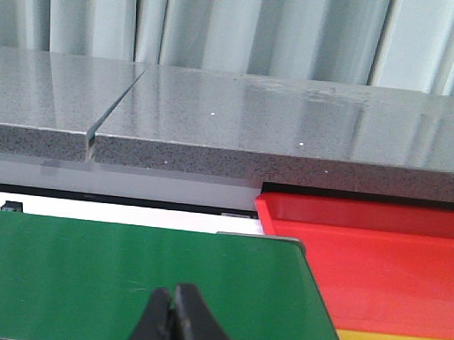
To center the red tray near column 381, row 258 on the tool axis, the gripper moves 24.0 centimeters right and 16.4 centimeters down.
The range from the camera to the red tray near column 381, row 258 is 49.9 centimeters.
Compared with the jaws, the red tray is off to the right.
